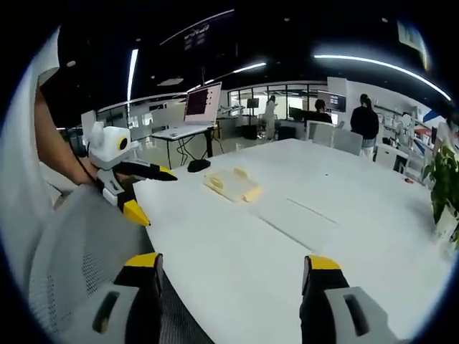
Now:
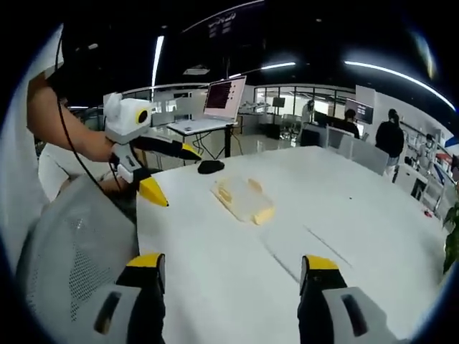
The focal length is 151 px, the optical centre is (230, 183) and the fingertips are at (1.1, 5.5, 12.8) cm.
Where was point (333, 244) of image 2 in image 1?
[320, 210]
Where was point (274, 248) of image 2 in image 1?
[266, 217]
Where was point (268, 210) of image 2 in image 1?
[255, 189]
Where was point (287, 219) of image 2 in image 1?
[274, 195]
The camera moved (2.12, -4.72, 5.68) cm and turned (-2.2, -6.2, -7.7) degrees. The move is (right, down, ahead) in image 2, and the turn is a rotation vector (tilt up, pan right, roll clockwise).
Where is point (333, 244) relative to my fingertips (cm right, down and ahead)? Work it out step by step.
In image 1: (320, 210)
Lens distortion: too large to triangulate
Depth ≈ 24.6 cm
Right of the camera ≈ 21.9 cm
Down from the camera ≈ 12.9 cm
Offset = (right, down, depth) - fingertips = (21.9, 12.9, 24.6) - (1.1, 5.5, 12.8) = (20.8, 7.4, 11.8) cm
Between the fingers? no
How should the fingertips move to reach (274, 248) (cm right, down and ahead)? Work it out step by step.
In image 1: (266, 217)
Lens distortion: too large to triangulate
Depth ≈ 25.6 cm
Right of the camera ≈ 8.2 cm
Down from the camera ≈ 12.2 cm
Offset = (right, down, depth) - fingertips = (8.2, 12.2, 25.6) - (1.1, 5.5, 12.8) = (7.1, 6.7, 12.8) cm
Between the fingers? no
